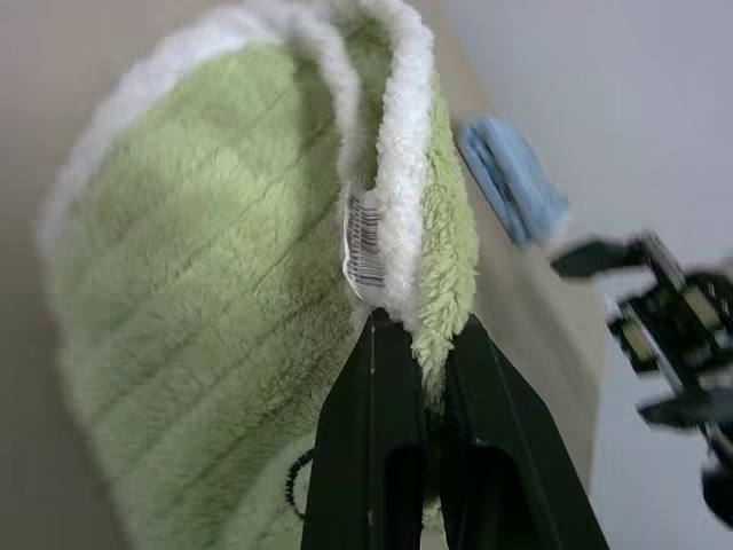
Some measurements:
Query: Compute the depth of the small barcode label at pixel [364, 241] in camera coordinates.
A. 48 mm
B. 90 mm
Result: B
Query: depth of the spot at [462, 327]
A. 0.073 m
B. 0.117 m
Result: A
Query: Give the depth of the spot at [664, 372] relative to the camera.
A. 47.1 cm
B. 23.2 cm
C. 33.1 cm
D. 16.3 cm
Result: B
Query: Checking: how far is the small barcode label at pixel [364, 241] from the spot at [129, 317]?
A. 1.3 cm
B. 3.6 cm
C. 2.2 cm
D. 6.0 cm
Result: D
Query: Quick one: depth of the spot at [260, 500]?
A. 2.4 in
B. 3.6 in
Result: B
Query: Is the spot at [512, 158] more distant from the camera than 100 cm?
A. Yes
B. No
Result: B
